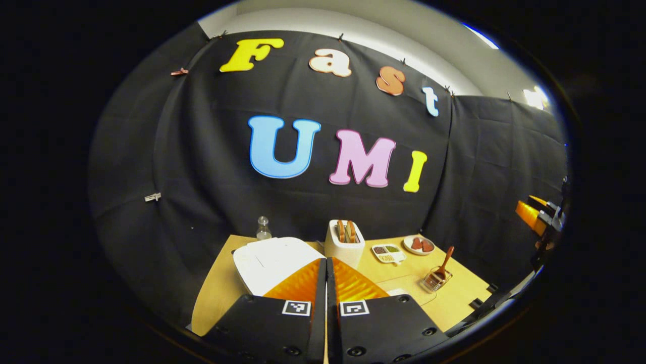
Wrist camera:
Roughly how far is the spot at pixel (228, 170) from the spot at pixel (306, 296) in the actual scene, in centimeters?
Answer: 71.8 centimetres
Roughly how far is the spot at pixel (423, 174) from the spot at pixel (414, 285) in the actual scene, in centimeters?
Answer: 81.1 centimetres
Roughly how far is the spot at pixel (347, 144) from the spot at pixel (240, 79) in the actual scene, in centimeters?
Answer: 65.9 centimetres
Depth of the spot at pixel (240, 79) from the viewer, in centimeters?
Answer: 52.3 centimetres
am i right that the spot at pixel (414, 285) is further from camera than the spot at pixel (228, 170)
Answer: no
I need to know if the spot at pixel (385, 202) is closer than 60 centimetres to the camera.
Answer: no
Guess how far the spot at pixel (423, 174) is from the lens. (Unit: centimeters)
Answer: 97.1 centimetres
